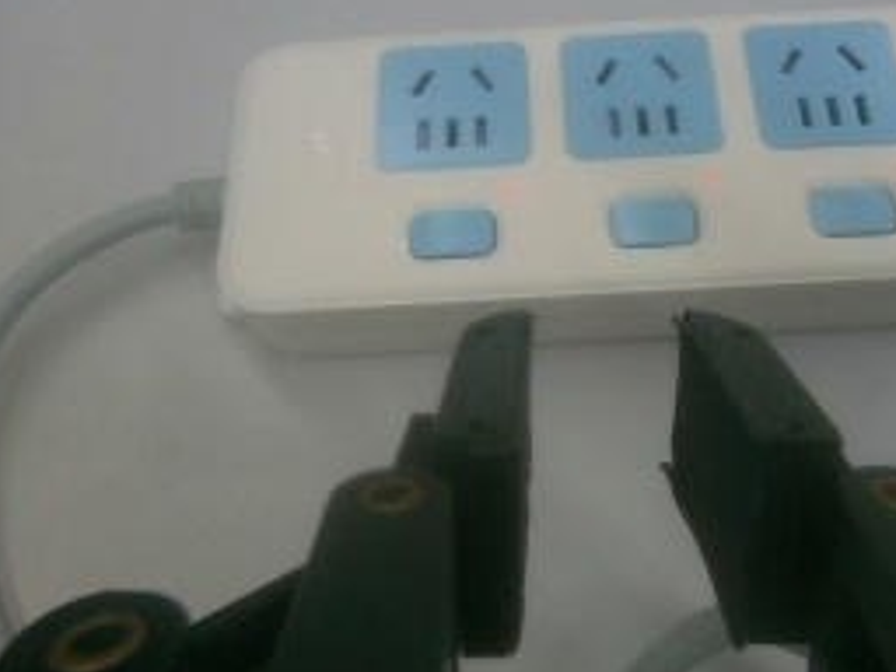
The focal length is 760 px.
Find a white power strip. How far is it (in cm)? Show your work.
Position in the image: (621, 166)
Opposite edges: (603, 26), (620, 337)
Size in pixels = √((620 - 603)² + (337 - 26)²) = 311 px
Actual size ≈ 7.3 cm
Depth = focal length × actual size / size in pixels = 760 × 7.3 / 311 = 17.8 cm
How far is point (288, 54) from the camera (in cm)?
18.0
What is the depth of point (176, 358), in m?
0.18
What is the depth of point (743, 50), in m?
0.17
